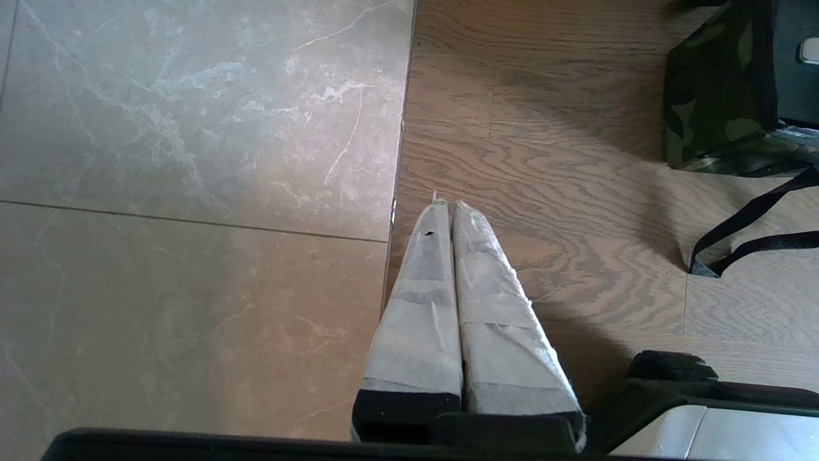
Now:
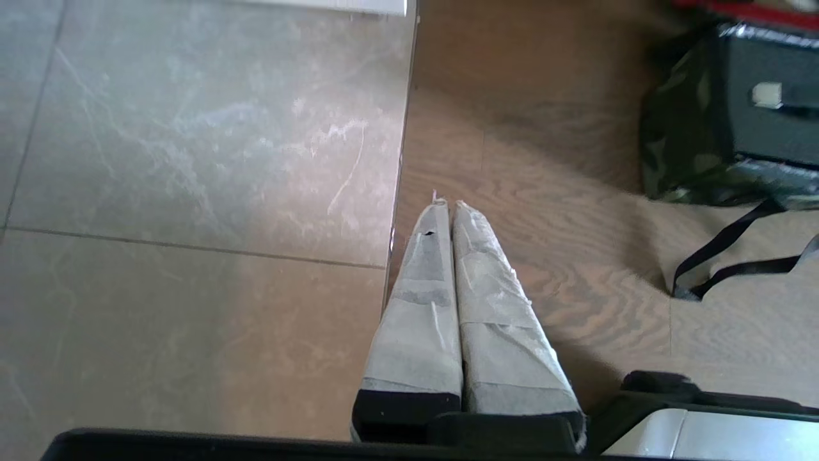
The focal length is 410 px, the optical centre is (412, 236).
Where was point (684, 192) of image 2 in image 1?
[712, 161]
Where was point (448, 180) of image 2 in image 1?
[454, 147]
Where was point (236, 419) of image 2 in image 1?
[236, 395]
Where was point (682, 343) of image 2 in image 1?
[696, 320]
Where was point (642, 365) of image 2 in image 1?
[653, 343]
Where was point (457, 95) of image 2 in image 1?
[465, 51]
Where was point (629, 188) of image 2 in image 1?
[650, 156]
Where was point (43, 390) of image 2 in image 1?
[40, 366]
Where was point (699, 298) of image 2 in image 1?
[717, 274]
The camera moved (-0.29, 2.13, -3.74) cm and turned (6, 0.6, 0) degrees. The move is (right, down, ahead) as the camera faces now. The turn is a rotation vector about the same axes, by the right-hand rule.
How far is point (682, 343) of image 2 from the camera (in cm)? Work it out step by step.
Same point in image 1: (696, 320)
Lens distortion: small
Without the rotation = (696, 320) rotated by (-6, -0.6, 0) degrees = (697, 365)
Disparity in y = 365 - 343 = 22 px
Pixels from centre = 365 - 236 = 129 px
Depth = (focal length * move down - pixels from centre * move ahead) / disparity = (410 * 2.13 - 129 * (-3.74)) / 22 = (873.3 - (-482.46)) / 22 = 1355.76 / 22 = 61.6 cm
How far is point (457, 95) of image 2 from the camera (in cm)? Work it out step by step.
Same point in image 1: (465, 51)
Lens distortion: small
Without the rotation = (465, 51) rotated by (-6, -0.6, 0) degrees = (459, 101)
Disparity in y = 101 - 95 = 6 px, too small to triangulate
Depth by eye ≈ 68.0 cm
